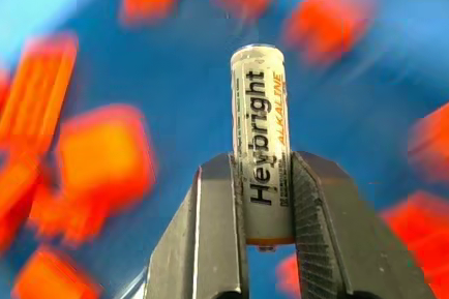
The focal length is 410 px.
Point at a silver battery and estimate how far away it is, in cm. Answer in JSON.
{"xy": [261, 129], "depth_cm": 9.7}
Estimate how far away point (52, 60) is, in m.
0.248
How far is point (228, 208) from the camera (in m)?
0.071
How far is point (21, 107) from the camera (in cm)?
23.5
